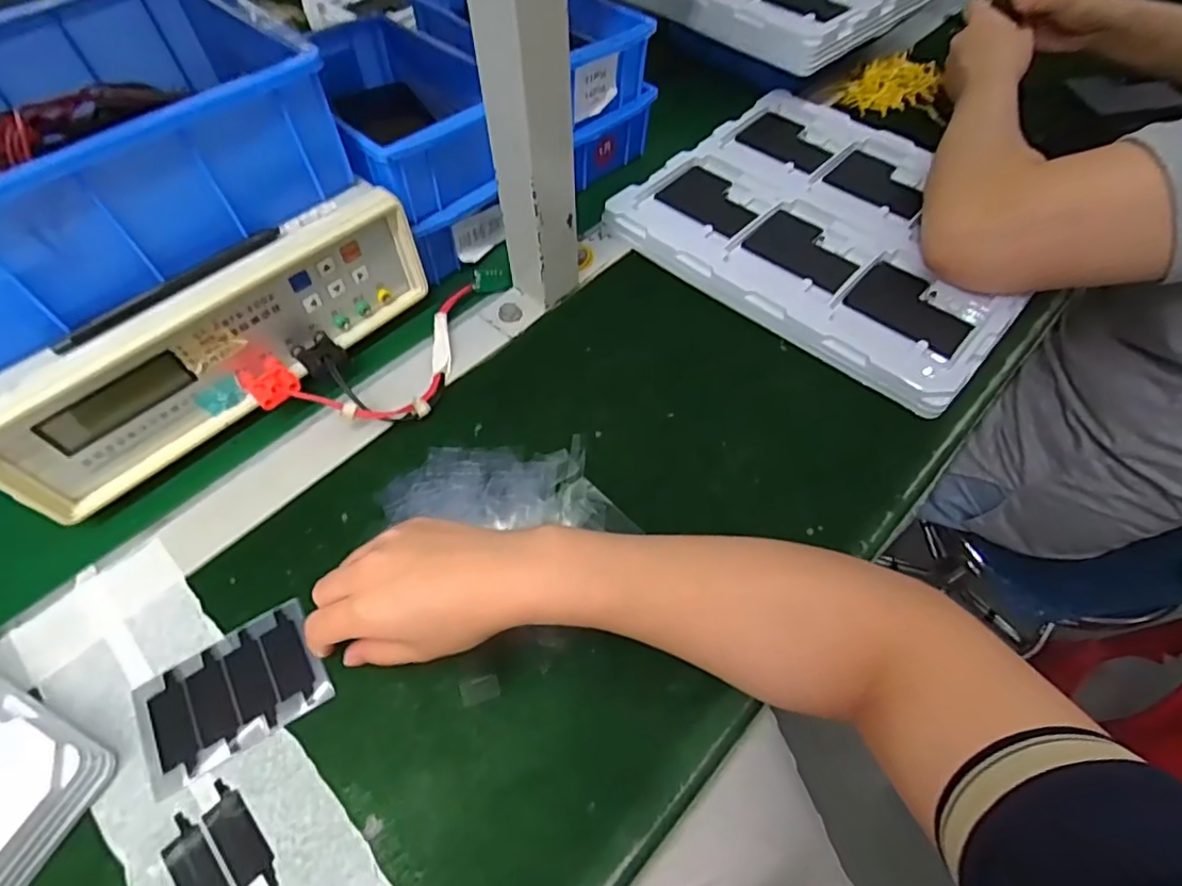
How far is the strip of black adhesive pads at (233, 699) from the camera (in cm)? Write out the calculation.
Edge pixels: (147, 763), (321, 660)
Actual size ≈ 11.2 cm
Size in the image = √((321 − 147)² + (763 − 660)²) = 202 px
Focal length ≈ 600 px
Depth = focal length × actual size ÷ size in the image = 600 × 11.2 ÷ 202 = 33.3 cm
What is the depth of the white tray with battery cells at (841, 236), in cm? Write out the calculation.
Edge pixels: (672, 157), (997, 342)
Actual size ≈ 33.1 cm
Size in the image = √((997 − 672)² + (342 − 157)²) = 374 px
Depth = focal length × actual size ÷ size in the image = 600 × 33.1 ÷ 374 = 53.1 cm
